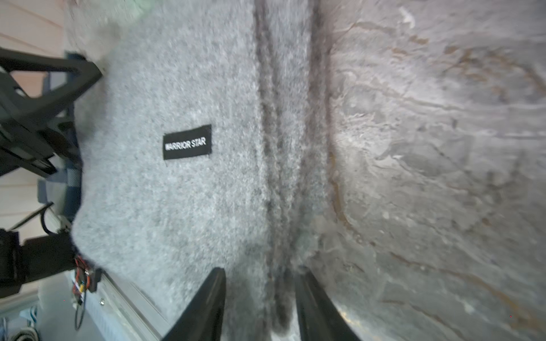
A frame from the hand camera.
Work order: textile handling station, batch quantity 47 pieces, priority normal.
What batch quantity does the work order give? 47 pieces
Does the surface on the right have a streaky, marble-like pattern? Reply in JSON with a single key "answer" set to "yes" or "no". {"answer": "yes"}
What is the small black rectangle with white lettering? It is a label that reads "WARRIOR STAR".
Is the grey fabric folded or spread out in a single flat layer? Folded
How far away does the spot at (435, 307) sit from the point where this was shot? 0.094 m
